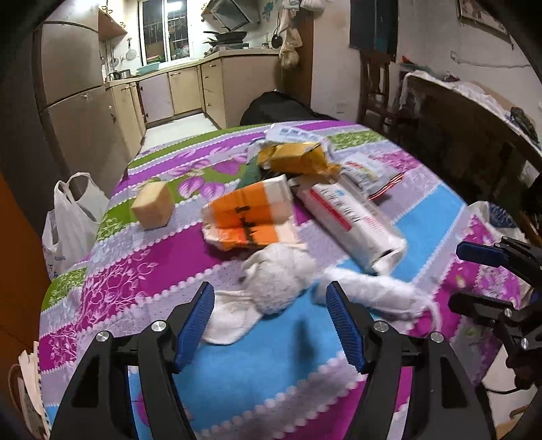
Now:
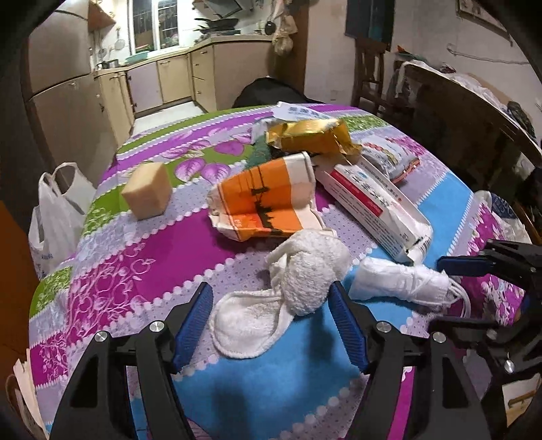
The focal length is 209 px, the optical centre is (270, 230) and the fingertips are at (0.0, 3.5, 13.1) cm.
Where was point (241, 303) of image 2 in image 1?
[221, 300]
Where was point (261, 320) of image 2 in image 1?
[234, 314]
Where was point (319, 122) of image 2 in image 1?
[300, 145]
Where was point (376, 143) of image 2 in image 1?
[357, 162]
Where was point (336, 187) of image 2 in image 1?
[313, 205]
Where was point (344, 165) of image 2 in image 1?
[323, 184]
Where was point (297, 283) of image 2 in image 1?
[260, 287]
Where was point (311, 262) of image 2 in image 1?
[272, 270]
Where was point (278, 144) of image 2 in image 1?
[268, 165]
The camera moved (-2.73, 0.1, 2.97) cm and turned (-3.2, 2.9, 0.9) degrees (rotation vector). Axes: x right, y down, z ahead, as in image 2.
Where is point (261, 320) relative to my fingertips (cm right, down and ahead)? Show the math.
In image 1: (234, 314)
Lens distortion: small
Corrected for the turn = (234, 314) rotated by (3.2, -2.9, -0.9) degrees = (225, 302)
Parallax in x = 225 - 261 = -36 px
Pixels from centre = 225 - 270 = -45 px
Depth = (focal length · move right - pixels from centre · move ahead) / parallax = (209 · (-2.73) - (-45) · 2.97) / (-36) = (-570.57 - (-133.65)) / (-36) = -436.92 / (-36) = 12.1 cm
Right of the camera ≈ -0.6 cm
Down from the camera ≈ 5.6 cm
From the fingertips = (right, down, depth) - fingertips = (-0.6, 5.6, 12.1) - (0.0, 3.5, 13.1) = (-0.6, 2.1, -1.0) cm
Would the fingertips close on that exact spot? maybe
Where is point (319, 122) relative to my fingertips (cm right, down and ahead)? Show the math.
In image 1: (300, 145)
Lens distortion: too large to triangulate
Estimated depth ≈ 18.2 cm
Right of the camera ≈ 4.9 cm
Down from the camera ≈ -10.6 cm
From the fingertips = (right, down, depth) - fingertips = (4.9, -10.6, 18.2) - (0.0, 3.5, 13.1) = (4.9, -14.1, 5.1) cm
Would the fingertips close on that exact spot? no
